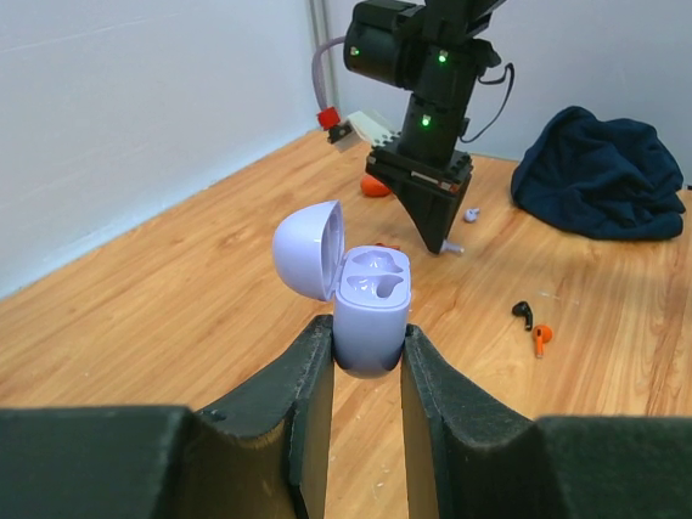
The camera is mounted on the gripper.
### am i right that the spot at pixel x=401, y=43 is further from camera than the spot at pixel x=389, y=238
no

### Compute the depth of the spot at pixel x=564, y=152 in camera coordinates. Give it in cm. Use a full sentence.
From the lens, the spot at pixel x=564, y=152 is about 57.9 centimetres away.

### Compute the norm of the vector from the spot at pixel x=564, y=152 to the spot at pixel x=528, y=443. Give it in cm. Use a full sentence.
The direct distance between the spot at pixel x=564, y=152 and the spot at pixel x=528, y=443 works out to 61.8 centimetres.

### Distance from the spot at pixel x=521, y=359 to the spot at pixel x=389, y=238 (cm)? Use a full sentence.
Measured in 3D, the distance from the spot at pixel x=389, y=238 to the spot at pixel x=521, y=359 is 23.2 centimetres.

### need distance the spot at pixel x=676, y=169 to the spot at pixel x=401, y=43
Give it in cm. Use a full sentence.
The spot at pixel x=401, y=43 lies at a distance from the spot at pixel x=676, y=169 of about 37.9 centimetres.

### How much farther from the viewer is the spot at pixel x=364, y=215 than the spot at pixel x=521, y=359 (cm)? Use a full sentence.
The additional distance from the camera to the spot at pixel x=364, y=215, beyond the spot at pixel x=521, y=359, is 23.4 centimetres.

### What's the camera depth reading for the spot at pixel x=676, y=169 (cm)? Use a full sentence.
The camera sees the spot at pixel x=676, y=169 at a depth of 55.2 centimetres.

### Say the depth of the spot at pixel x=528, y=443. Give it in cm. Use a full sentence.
The spot at pixel x=528, y=443 appears at a camera distance of 3.7 centimetres.

